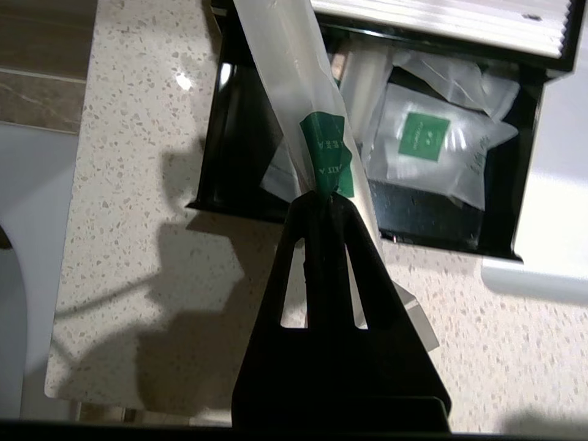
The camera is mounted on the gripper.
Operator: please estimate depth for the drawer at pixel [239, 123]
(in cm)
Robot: 28.7cm
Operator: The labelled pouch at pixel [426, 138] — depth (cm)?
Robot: 27.4cm
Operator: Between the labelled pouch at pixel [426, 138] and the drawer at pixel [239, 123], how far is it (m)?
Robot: 0.131m
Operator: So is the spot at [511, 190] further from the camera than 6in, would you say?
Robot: yes
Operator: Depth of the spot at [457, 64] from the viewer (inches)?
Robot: 10.0in
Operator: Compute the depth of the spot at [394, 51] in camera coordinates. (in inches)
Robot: 10.3in
